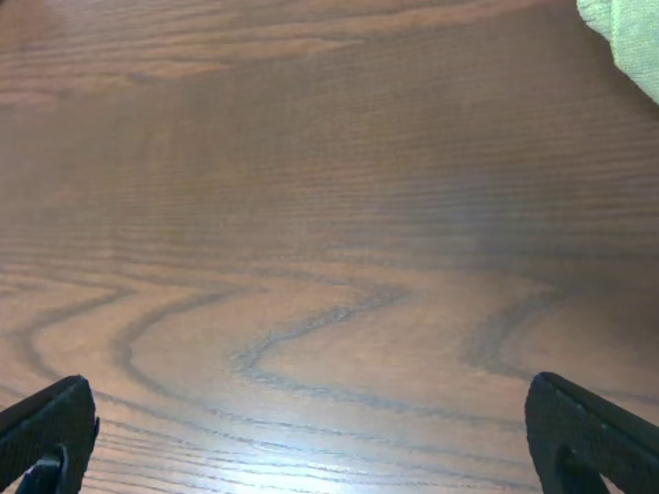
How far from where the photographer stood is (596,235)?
241mm

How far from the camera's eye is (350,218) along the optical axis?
282mm

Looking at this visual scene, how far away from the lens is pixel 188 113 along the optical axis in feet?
1.124

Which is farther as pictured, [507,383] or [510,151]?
[510,151]

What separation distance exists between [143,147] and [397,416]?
0.272 metres

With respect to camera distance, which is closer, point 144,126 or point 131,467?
point 131,467

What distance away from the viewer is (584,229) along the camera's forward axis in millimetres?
243

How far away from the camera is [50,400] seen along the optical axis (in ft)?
0.259

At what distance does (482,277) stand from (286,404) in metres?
0.134

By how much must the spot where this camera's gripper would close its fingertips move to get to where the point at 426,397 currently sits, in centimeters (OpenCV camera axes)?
(5.7, 4.6, 14.8)

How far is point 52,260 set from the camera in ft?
1.119

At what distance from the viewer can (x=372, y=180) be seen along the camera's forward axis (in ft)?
0.933

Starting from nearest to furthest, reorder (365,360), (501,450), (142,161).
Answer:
(501,450)
(365,360)
(142,161)

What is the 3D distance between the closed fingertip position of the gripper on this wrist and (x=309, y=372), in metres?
0.172

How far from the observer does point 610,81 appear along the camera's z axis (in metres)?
0.260

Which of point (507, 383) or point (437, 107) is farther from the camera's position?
point (437, 107)

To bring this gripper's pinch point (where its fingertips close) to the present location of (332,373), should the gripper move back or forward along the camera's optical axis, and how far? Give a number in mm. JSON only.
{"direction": "forward", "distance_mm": 164}

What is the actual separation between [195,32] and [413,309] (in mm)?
289

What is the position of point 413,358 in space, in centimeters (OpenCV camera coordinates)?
(4.6, 6.2, 24.9)

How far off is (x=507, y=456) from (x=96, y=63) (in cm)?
43.4

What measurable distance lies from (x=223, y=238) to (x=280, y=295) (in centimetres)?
6.1

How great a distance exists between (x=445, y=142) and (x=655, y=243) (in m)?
0.121

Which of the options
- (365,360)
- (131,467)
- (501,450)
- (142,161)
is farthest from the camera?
(142,161)

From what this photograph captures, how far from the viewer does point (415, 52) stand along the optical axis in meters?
0.300

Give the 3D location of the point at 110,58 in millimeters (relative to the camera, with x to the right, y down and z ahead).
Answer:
(-196, -169, 385)

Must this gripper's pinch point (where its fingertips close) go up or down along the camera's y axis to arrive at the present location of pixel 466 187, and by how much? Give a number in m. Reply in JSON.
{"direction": "up", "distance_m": 0.070}

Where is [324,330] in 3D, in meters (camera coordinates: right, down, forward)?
(-0.003, 0.050, 0.267)
